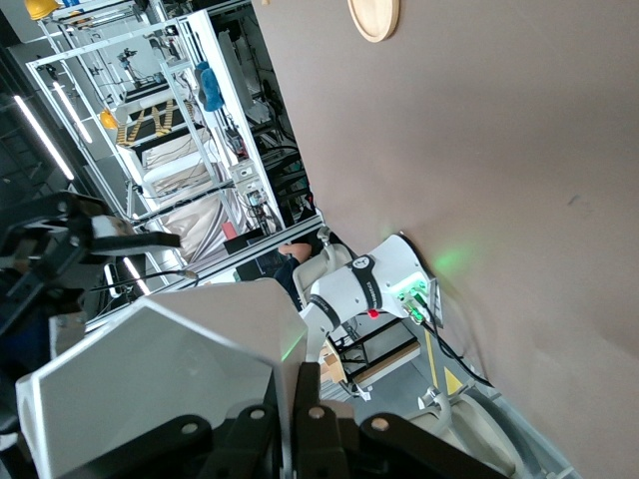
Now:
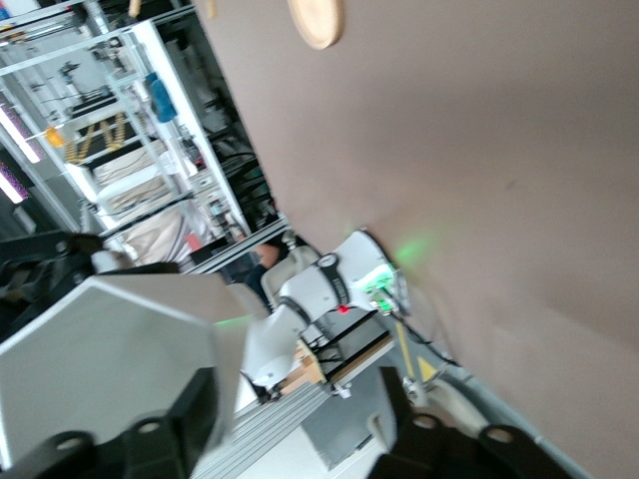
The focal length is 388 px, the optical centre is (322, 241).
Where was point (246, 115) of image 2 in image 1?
[291, 108]
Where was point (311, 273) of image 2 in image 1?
[344, 274]
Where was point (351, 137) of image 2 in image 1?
[398, 136]
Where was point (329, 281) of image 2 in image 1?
[363, 284]
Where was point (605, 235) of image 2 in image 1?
out of view
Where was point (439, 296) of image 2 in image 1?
[477, 311]
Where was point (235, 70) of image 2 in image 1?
[284, 62]
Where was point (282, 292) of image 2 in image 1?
[312, 290]
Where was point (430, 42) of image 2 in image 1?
[495, 39]
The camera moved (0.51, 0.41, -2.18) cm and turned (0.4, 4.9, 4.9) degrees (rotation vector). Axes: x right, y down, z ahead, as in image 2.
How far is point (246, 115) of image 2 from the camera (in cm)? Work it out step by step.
Match in image 1: (291, 108)
Lens distortion: small
Corrected for the turn = (291, 108) rotated by (-0.4, -4.9, -4.9) degrees = (246, 114)
Parallax in y = 114 - 115 = -1 px, too small to triangulate
Estimated depth ≈ 135.7 cm
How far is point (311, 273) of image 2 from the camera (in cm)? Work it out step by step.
Match in image 1: (344, 274)
Lens distortion: small
Corrected for the turn = (344, 274) rotated by (-0.4, -4.9, -4.9) degrees = (314, 276)
Parallax in x = 314 - 311 = 3 px, too small to triangulate
Estimated depth ≈ 88.6 cm
